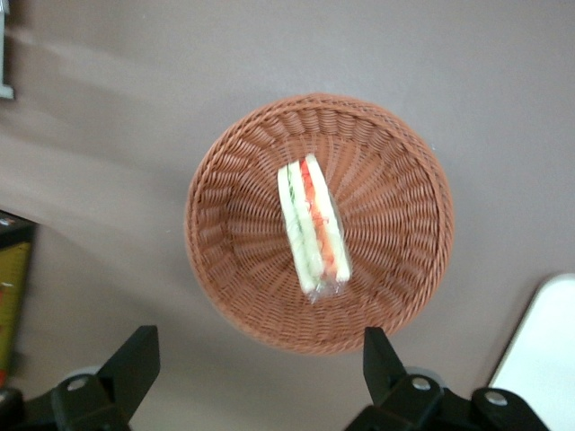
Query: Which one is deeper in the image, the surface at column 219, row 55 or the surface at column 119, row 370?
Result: Farther: the surface at column 219, row 55
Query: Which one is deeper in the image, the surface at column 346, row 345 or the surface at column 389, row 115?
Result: Farther: the surface at column 346, row 345
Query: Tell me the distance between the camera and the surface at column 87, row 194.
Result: Roughly 448 mm from the viewpoint.
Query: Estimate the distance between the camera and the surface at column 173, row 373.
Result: The camera is 496 mm from the surface at column 173, row 373.
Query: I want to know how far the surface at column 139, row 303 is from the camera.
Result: It's about 476 mm away.
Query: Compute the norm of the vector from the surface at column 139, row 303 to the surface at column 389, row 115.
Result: 397 mm or so.
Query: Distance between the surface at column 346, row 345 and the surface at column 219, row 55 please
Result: Straight line: 368 mm.
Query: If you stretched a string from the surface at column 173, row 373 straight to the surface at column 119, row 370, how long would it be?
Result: Straight line: 433 mm.
